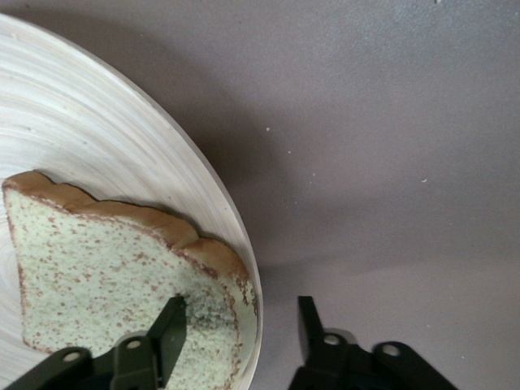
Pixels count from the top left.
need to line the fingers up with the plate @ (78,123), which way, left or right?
Left, judging by the image.
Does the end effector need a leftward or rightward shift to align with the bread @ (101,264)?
I'd say left.
